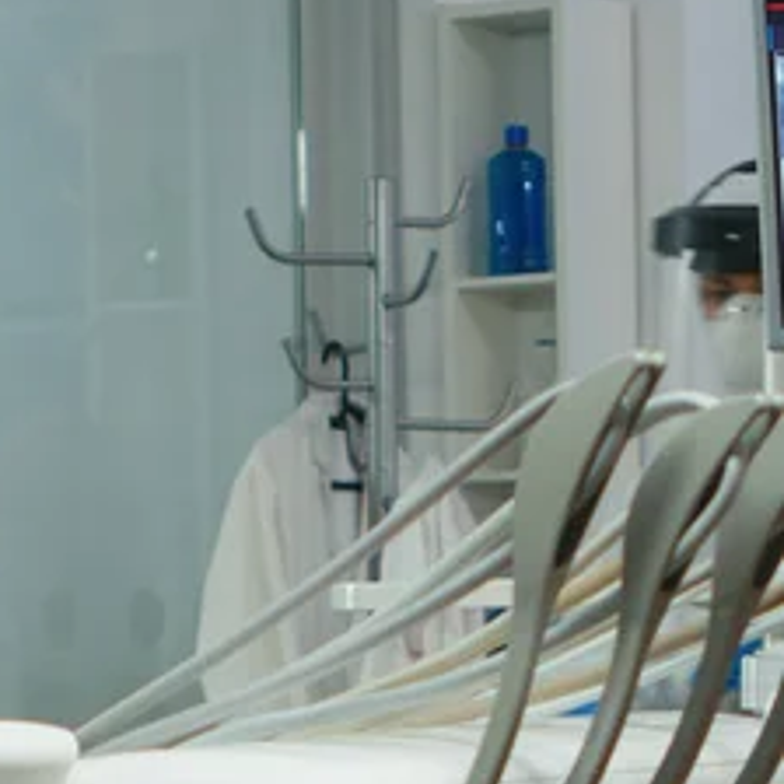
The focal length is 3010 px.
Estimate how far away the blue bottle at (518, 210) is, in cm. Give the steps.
Endpoints: (516, 123), (518, 276)
Actual size ≈ 24.6 cm
Size in the image = √((518 − 516)² + (276 − 123)²) = 153 px
Depth = focal length × actual size ÷ size in the image = 3010 × 24.6 ÷ 153 = 484.0 cm
